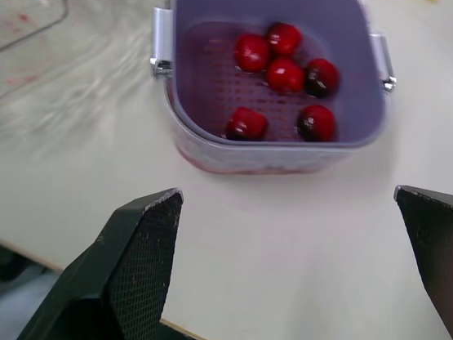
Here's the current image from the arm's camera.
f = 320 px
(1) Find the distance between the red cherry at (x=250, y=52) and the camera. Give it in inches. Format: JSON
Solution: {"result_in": 9.9}
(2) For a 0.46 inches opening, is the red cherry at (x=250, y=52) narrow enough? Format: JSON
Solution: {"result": false}
